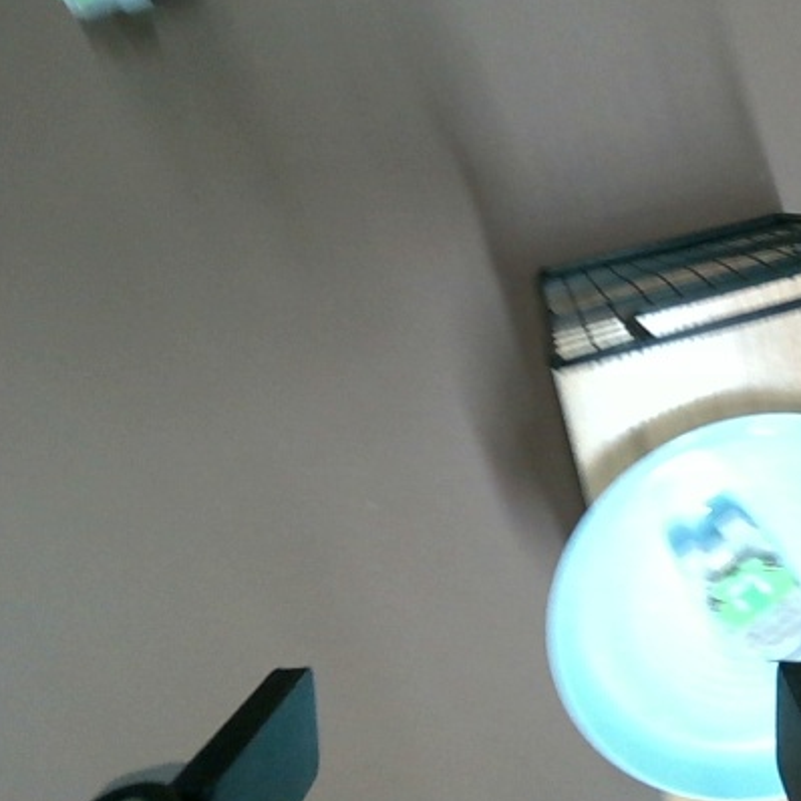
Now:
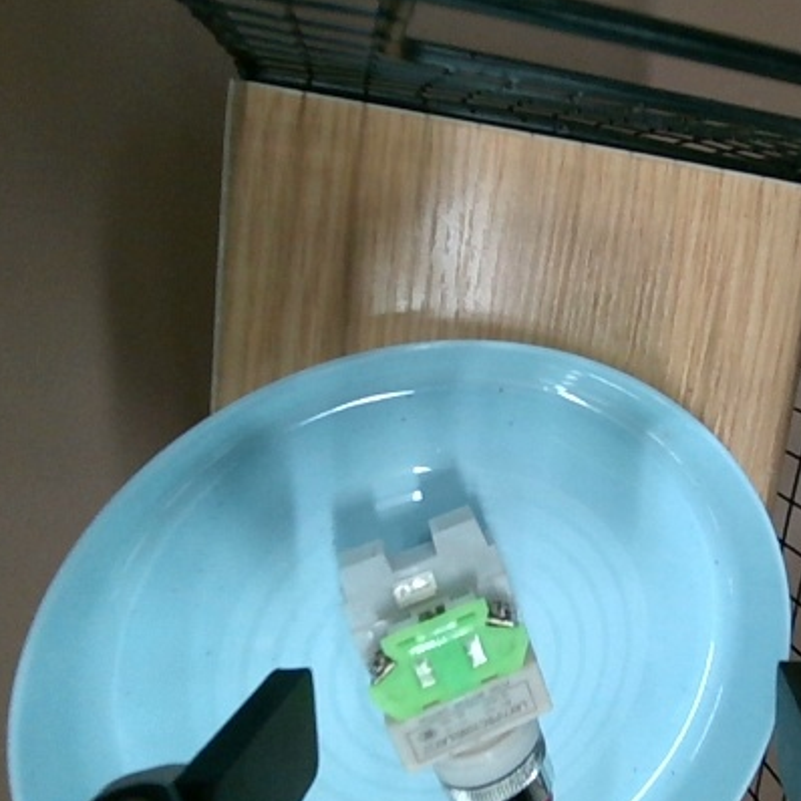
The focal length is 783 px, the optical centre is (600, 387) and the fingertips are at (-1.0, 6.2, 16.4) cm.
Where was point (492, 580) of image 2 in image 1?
[760, 547]
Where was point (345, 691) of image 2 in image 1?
[700, 622]
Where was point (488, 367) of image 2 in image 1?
[721, 435]
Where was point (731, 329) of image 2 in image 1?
out of view
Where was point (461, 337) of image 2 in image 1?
[701, 423]
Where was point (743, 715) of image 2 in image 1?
out of view
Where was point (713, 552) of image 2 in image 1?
out of view
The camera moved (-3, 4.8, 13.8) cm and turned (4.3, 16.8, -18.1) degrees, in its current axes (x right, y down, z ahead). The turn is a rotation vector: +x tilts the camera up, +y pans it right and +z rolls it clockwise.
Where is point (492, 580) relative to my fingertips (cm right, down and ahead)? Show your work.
Match in image 1: (760, 547)
Lens distortion: small
With the camera's turn undone = (760, 547) rotated by (-4.3, -16.8, 18.1) degrees = (465, 614)
Parallax in y = 614 - 580 = 34 px
Pixels from centre = 614 - 387 = 227 px
Depth = (focal length * move down - pixels from centre * move ahead) / parallax = (783 * 4.8 - 227 * 13.8) / 34 = (3758.4 - 3132.6) / 34 = 625.8 / 34 = 18.4 cm
Right of the camera = (x - centre x) * depth / focal length = (492 - 600) * 18.4 / 783 = -2.5 cm
Down from the camera = (y - centre y) * depth / focal length = (580 - 387) * 18.4 / 783 = 4.5 cm
Offset = (right, down, depth) - fingertips = (-2.5, 4.5, 18.4) - (-1.0, 6.2, 16.4) = (-1.5, -1.7, 2.0) cm
Between the fingers? no
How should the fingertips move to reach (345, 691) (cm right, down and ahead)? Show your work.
Match in image 1: (700, 622)
Lens distortion: small
With the camera's turn undone = (700, 622) rotated by (-4.3, -16.8, 18.1) degrees = (380, 676)
Parallax in x = 380 - 345 = 35 px
Pixels from centre = 380 - 600 = -220 px
Depth = (focal length * move right - pixels from centre * move ahead) / parallax = (783 * (-3) - (-220) * 13.8) / 35 = (-2349 - (-3036)) / 35 = 687 / 35 = 19.6 cm
Right of the camera = (x - centre x) * depth / focal length = (345 - 600) * 19.6 / 783 = -6.4 cm
Down from the camera = (y - centre y) * depth / focal length = (691 - 387) * 19.6 / 783 = 7.6 cm
Offset = (right, down, depth) - fingertips = (-6.4, 7.6, 19.6) - (-1.0, 6.2, 16.4) = (-5.4, 1.4, 3.2) cm
Between the fingers? no
